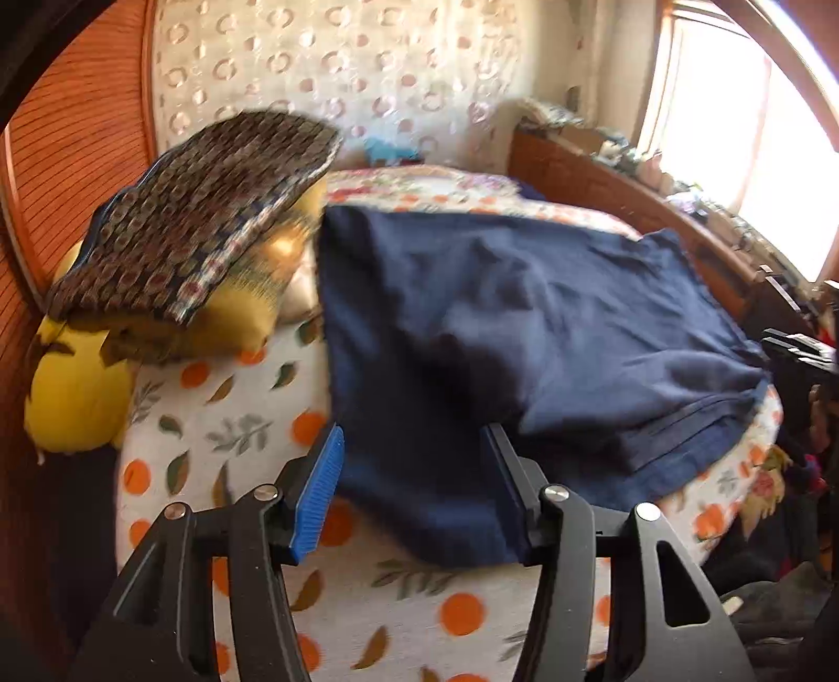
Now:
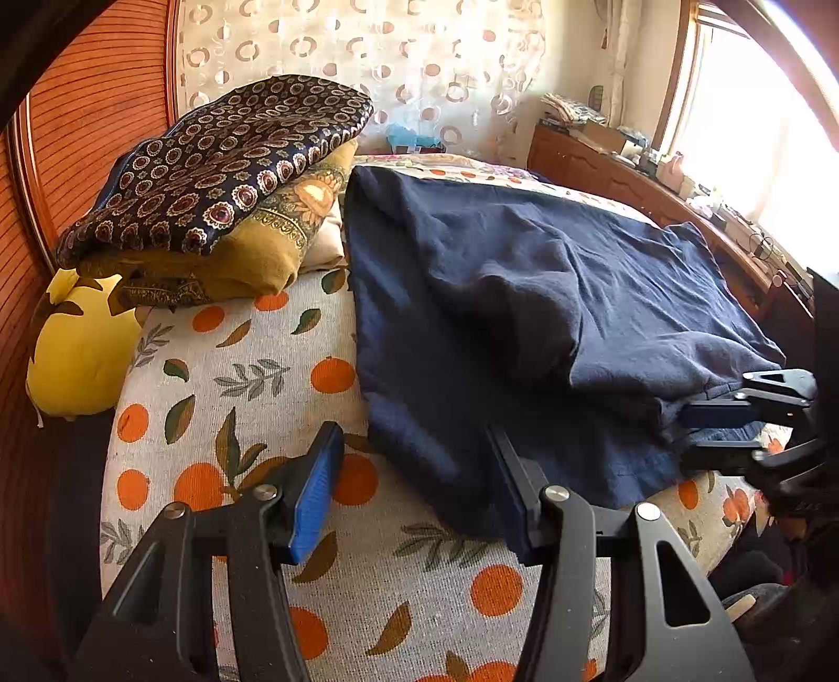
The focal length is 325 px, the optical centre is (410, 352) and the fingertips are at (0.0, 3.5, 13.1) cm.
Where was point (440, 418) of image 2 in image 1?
[409, 466]
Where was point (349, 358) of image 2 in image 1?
[325, 411]
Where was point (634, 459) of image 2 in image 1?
[598, 490]
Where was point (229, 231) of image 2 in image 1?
[204, 303]
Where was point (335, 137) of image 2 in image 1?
[301, 184]
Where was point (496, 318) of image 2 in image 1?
[456, 370]
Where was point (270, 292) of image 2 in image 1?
[249, 349]
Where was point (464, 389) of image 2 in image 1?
[429, 439]
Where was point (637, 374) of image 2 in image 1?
[595, 413]
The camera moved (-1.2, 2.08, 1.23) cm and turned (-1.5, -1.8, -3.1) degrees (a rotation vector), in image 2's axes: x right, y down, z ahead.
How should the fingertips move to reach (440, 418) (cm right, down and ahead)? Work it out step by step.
Match in image 1: (409, 466)
Lens distortion: too large to triangulate
Depth ~ 12.9 cm
Right of the camera = (x - centre x) * depth / focal length = (440 - 410) * 12.9 / 325 = 1.2 cm
Down from the camera = (y - centre y) * depth / focal length = (418 - 352) * 12.9 / 325 = 2.6 cm
From the fingertips = (right, down, depth) - fingertips = (1.2, 2.6, 12.9) - (0.0, 3.5, 13.1) = (1.2, -0.9, -0.2) cm
Is that point where the fingertips would close? yes
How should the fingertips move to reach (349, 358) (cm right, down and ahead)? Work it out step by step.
Match in image 1: (325, 411)
Lens distortion: small
With the camera's turn undone = (325, 411) rotated by (1.5, 1.8, 3.1) degrees = (333, 397)
Shift in y = 397 - 358 = 39 px
Pixels from centre = 397 - 352 = 45 px
Depth = (focal length * move down - pixels from centre * move ahead) / shift = (325 * 2.08 - 45 * 1.23) / 39 = (676 - 55.35) / 39 = 620.65 / 39 = 15.9 cm
Right of the camera = (x - centre x) * depth / focal length = (349 - 410) * 15.9 / 325 = -3.0 cm
Down from the camera = (y - centre y) * depth / focal length = (358 - 352) * 15.9 / 325 = 0.3 cm
From the fingertips = (right, down, depth) - fingertips = (-3.0, 0.3, 15.9) - (0.0, 3.5, 13.1) = (-3.0, -3.2, 2.8) cm
Is that point where the fingertips would close? no
